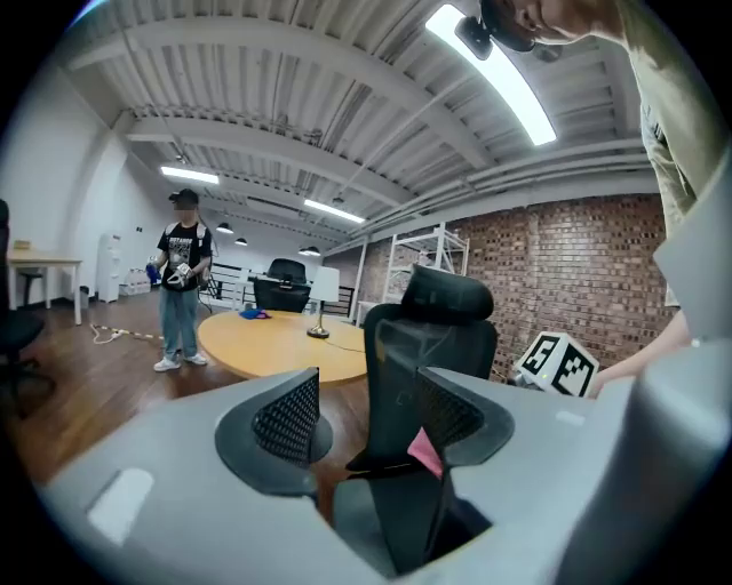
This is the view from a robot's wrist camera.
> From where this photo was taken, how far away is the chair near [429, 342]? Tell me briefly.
Around 0.51 m.
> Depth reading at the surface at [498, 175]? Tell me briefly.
About 1.58 m.
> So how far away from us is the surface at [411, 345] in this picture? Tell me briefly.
Approximately 0.50 m.
